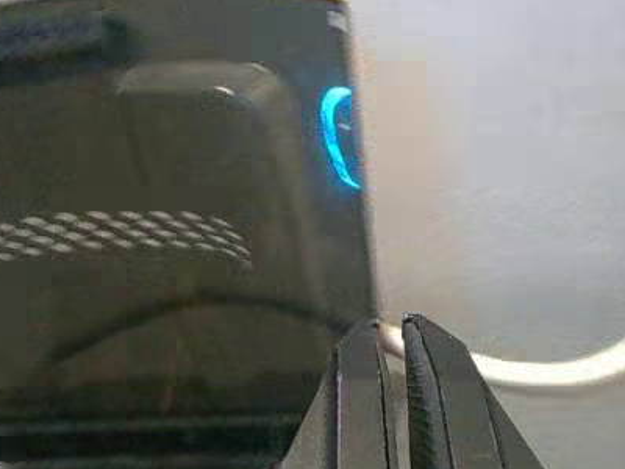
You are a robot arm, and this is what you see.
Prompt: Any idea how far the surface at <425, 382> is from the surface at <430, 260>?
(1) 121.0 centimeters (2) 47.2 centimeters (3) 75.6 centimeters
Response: (2)

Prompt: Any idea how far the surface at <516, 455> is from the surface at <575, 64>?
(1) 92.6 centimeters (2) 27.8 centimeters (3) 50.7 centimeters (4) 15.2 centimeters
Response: (3)

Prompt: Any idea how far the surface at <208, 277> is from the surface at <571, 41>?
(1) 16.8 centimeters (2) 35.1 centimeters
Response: (2)

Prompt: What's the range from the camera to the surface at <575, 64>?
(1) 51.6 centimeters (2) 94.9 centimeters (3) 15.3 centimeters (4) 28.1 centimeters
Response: (1)

